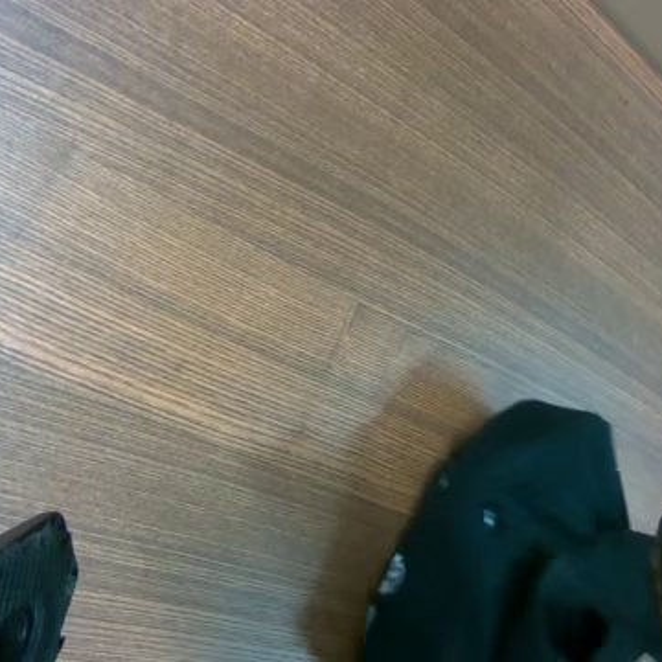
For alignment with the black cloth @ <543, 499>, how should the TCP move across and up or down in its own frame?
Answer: Right by 0.103 metres, then down by 0.168 metres.
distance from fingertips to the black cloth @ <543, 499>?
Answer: About 0.281 metres.
